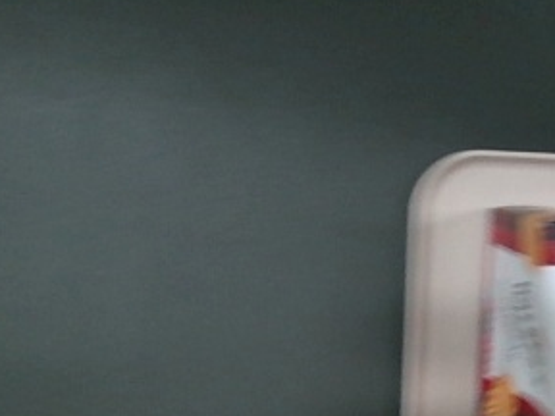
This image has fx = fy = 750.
Please tell me the depth of the spot at pixel column 415, row 4 as seen from the camera. A rough figure will do.
Answer:
Around 0.40 m.
Quick one: depth of the spot at pixel column 207, row 228? A rough figure will do.
Answer:
Around 0.41 m.
what depth is the spot at pixel column 151, row 191 at
A rough figure will do.
Answer:
Around 0.42 m.
Please report the distance between the lens and the spot at pixel column 372, row 237. A rough figure will do.
Answer:
Around 0.41 m.
The spot at pixel column 99, row 101 — depth? A rough figure will do.
Answer:
Around 0.42 m.
Would the spot at pixel column 201, row 284 be more than 0.32 m from the camera in this shot?
Answer:
Yep.
Can you measure the spot at pixel column 151, row 191 to the spot at pixel column 207, row 228? A rough figure will do.
Answer:
Around 0.04 m.
